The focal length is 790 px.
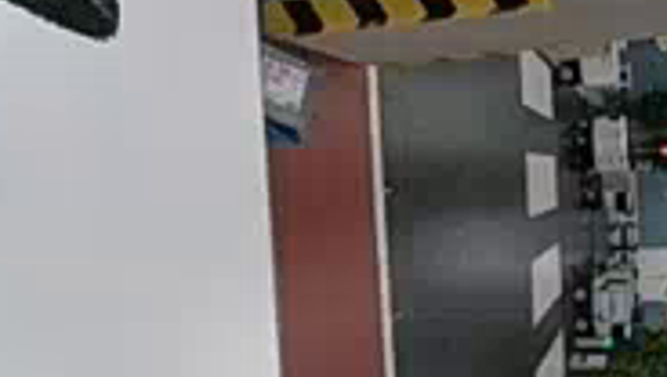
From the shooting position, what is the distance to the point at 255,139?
0.480 metres

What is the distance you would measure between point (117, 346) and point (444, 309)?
3745 mm

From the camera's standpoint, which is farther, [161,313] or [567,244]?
[567,244]

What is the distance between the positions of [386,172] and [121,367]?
117.17 inches

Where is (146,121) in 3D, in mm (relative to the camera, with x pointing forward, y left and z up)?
(391, 88, 31)

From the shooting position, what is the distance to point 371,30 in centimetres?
232.5

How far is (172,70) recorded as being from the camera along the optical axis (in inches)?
16.17

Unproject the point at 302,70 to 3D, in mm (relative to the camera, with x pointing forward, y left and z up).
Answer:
(2133, 74, 311)

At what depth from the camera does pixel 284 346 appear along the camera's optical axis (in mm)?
2425

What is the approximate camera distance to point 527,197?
6508 millimetres

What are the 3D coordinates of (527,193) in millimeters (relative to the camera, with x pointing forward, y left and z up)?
(6515, -1648, -47)

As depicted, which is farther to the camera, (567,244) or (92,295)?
(567,244)

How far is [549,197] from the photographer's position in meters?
7.716

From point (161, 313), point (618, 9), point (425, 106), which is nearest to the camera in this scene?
point (161, 313)

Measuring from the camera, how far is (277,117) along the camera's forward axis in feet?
6.925

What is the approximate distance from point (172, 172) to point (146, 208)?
0.090 feet

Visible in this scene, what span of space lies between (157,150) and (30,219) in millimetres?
88

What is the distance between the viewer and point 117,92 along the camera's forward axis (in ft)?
1.221

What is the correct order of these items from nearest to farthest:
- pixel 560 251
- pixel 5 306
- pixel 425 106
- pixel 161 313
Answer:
pixel 5 306, pixel 161 313, pixel 425 106, pixel 560 251

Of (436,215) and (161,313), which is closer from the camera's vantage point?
(161,313)

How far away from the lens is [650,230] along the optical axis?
1138.9 centimetres

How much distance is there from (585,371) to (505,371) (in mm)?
3569

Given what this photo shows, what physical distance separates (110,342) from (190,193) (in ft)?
0.304
